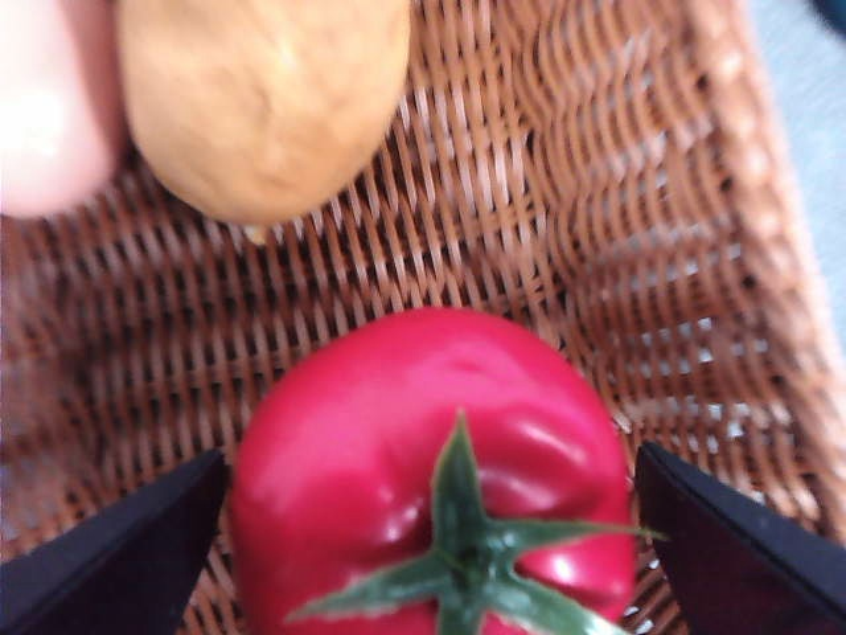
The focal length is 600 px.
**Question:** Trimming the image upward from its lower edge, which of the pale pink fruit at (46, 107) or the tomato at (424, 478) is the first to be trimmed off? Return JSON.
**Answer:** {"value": "the tomato"}

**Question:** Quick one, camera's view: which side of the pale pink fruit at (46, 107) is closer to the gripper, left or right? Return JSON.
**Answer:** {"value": "right"}

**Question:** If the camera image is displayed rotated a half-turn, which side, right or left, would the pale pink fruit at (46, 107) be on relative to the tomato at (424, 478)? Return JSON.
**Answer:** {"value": "right"}

